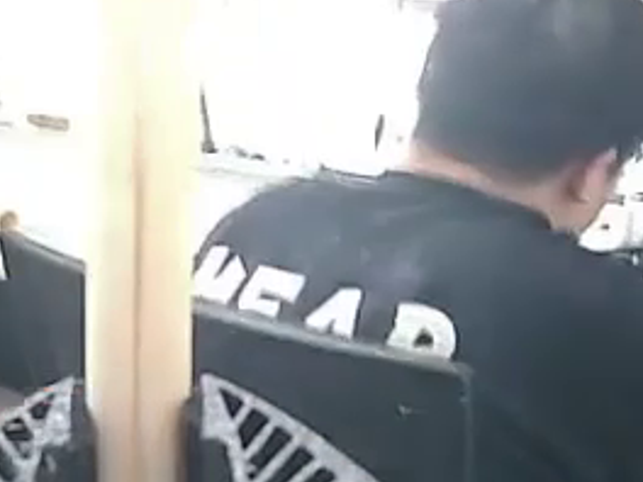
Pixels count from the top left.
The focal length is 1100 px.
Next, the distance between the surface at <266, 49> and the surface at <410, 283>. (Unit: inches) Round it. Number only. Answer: 61
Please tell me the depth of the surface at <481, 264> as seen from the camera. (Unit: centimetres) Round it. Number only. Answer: 75
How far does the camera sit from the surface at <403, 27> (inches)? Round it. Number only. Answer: 82
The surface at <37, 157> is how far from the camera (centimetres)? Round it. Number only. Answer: 240
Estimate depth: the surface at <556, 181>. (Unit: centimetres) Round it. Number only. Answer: 84
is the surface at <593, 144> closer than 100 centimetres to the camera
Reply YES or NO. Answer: YES
